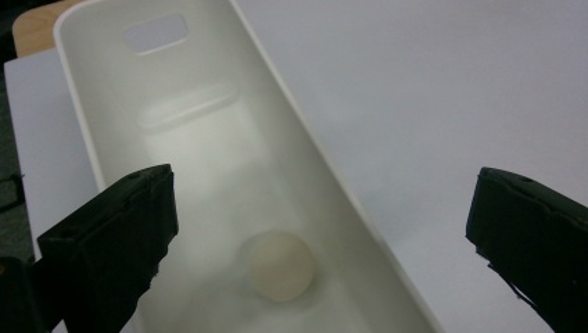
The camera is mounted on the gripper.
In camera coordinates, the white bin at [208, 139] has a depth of 24.3 centimeters.
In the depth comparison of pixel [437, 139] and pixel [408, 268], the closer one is pixel [408, 268].
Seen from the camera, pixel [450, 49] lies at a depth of 29.2 centimeters.
